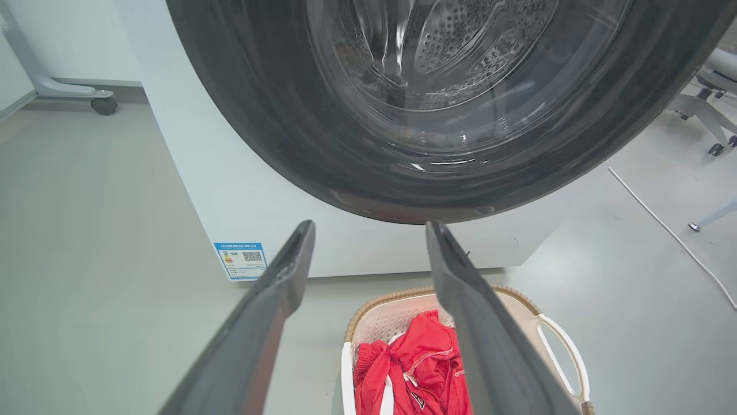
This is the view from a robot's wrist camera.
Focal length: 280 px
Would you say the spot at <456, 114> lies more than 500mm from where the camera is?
No.
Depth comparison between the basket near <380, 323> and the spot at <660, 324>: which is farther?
The spot at <660, 324>.
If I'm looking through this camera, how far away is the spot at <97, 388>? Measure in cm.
Around 36.8cm.
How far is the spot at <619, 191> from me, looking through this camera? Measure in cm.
Around 109.9cm.
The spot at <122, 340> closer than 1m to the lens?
Yes.
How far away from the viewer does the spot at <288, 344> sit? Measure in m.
Around 0.463m.
